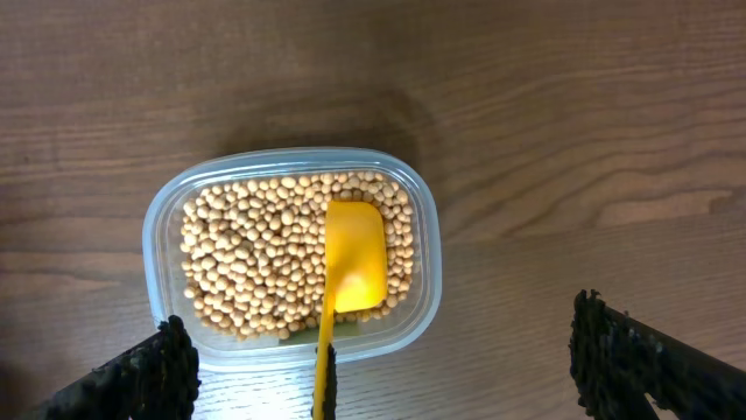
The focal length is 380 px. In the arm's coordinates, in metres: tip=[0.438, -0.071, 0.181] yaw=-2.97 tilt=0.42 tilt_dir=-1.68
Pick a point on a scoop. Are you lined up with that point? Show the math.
Scoop: at (356, 286)
Going straight down, the gripper lands at: (344, 267)
Error right in the picture ≈ 0.007 m
Error up in the picture ≈ -0.010 m
Picture right, in the arm's axes = (cos(yaw), sin(yaw)) = (cos(-2.97), sin(-2.97)) = (-0.985, -0.171)
Picture up, in the arm's axes = (-sin(yaw), cos(yaw)) = (0.171, -0.985)
Move = error right · picture right + error up · picture up = 0.007 · (-0.985, -0.171) + (-0.010) · (0.171, -0.985) = (-0.009, 0.009) m
Target = tip + move = (0.438, -0.071) + (-0.009, 0.009) = (0.429, -0.062) m
Length of the move = √((-0.009)² + 0.009²) = 0.013 m
Lined up (within 0.02 m)? 0.013 < 0.02, so yes
